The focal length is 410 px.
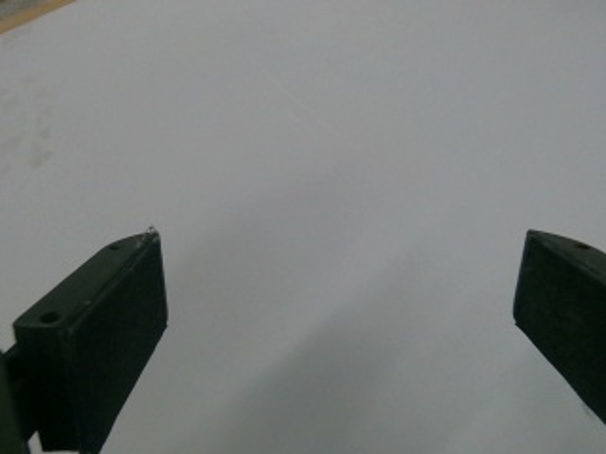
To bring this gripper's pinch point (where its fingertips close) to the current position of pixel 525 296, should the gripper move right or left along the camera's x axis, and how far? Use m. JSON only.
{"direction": "right", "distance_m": 0.044}

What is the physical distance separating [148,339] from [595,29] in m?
0.282

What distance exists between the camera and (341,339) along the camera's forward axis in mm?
147

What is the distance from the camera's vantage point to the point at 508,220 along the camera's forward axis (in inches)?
6.59

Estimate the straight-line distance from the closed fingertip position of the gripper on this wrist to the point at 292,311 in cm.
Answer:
5.2

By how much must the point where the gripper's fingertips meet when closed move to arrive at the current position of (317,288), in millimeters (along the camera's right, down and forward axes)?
(-3, 18, 47)

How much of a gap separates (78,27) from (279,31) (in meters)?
0.168

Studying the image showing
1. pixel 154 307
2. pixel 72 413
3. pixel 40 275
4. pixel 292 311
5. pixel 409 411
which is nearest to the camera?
pixel 72 413

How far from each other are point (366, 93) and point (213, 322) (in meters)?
0.147

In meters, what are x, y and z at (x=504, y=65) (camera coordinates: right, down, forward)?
(0.111, -0.089, 0.226)

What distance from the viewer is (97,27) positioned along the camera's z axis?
312mm

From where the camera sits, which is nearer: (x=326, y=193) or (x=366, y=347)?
(x=366, y=347)

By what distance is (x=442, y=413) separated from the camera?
0.424 ft

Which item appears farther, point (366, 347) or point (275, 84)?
point (275, 84)

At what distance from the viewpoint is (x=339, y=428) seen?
0.130 m

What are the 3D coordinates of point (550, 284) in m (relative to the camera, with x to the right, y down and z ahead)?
(0.052, 0.012, 0.087)

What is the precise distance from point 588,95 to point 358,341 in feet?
0.561

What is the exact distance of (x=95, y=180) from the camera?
21.1cm

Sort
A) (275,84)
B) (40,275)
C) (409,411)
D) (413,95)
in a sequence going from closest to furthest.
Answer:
(409,411) → (40,275) → (413,95) → (275,84)

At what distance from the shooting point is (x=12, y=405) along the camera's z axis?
54 mm

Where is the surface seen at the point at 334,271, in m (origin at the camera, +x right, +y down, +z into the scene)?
(0.012, 0.018, 0.163)

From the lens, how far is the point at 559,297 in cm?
8.5

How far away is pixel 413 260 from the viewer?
0.162 metres

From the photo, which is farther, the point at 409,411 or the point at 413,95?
the point at 413,95

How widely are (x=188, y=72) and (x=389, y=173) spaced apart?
0.499ft

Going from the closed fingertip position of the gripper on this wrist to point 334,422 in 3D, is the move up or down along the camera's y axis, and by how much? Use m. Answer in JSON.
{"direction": "down", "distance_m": 0.056}

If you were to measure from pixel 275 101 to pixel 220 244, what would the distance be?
0.098 metres
